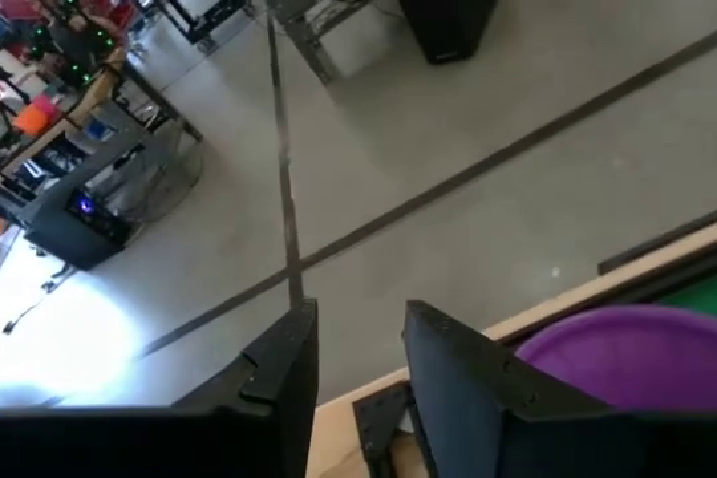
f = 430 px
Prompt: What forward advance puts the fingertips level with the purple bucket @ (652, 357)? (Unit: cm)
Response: Still 13.1 centimetres.

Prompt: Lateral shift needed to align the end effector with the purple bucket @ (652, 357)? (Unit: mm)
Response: It comes to 196 millimetres to the right.

